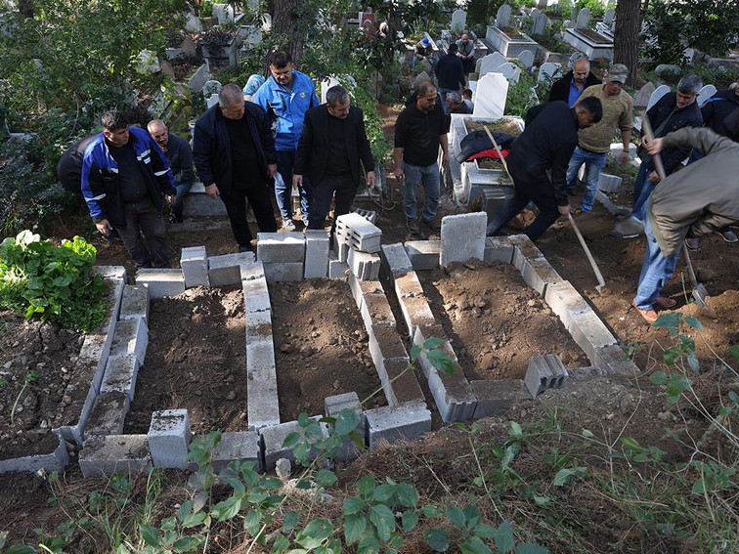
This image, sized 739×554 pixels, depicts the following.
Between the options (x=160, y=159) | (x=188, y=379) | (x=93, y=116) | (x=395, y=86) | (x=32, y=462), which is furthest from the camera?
(x=395, y=86)

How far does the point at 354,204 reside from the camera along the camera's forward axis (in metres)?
7.15

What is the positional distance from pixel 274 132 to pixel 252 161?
3.60 ft

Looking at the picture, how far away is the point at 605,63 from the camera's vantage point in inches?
576

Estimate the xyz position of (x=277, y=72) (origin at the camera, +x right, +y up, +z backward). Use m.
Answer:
(-0.93, 2.06, -5.58)

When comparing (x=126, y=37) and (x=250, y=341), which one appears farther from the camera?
(x=126, y=37)

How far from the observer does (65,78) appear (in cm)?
682

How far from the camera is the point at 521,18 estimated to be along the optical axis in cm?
1720

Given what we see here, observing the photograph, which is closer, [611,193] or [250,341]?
[250,341]

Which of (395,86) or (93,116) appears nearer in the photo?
(93,116)

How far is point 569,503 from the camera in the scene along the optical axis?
283 centimetres

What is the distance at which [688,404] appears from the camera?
3.52 meters

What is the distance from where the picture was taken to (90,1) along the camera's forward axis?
24.0 ft

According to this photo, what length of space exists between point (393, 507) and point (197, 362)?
6.97 feet

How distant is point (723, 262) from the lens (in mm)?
5642

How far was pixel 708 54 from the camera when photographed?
14.8 meters

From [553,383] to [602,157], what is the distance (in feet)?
12.1

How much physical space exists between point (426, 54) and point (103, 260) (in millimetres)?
9486

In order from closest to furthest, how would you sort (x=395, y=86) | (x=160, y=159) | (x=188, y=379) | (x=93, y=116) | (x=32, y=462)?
(x=32, y=462) < (x=188, y=379) < (x=160, y=159) < (x=93, y=116) < (x=395, y=86)

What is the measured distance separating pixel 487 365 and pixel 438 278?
4.05 ft

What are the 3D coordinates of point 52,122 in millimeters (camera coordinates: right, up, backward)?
(-3716, 1809, -6475)

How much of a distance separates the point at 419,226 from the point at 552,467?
418 cm

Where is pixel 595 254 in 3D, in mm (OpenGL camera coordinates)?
(2495, 248, -6118)
